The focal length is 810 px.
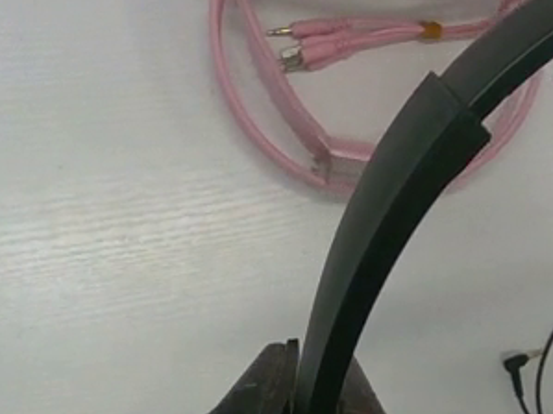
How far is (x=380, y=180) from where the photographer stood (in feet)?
0.32

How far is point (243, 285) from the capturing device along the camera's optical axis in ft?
1.45

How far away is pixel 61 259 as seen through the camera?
434 mm

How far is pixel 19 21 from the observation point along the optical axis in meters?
0.45

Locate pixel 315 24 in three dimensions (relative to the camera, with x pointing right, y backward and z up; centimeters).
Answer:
(2.3, -45.8, 10.1)

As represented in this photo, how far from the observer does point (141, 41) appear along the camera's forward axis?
0.45m

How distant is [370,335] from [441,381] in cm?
4.9

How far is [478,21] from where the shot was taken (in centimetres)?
46.8

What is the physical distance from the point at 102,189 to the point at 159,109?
0.175 feet

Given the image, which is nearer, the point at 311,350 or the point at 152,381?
the point at 311,350

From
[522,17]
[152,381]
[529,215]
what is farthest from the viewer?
[529,215]

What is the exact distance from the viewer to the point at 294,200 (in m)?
0.45

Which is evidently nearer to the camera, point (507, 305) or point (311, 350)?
point (311, 350)

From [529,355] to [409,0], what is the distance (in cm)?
21.7

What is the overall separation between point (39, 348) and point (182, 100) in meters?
0.15

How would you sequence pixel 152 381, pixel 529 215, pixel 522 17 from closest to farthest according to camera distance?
pixel 522 17
pixel 152 381
pixel 529 215

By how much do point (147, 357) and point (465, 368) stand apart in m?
0.18

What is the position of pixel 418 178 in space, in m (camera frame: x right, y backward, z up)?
(0.017, -0.093, 0.003)

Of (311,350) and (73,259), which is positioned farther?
(73,259)

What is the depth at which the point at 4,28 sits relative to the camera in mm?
447

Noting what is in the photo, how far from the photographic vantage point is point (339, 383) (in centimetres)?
10.2

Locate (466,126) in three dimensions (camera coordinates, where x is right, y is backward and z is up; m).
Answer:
(0.022, -0.091, 0.009)

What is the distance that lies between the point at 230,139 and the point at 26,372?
0.539ft
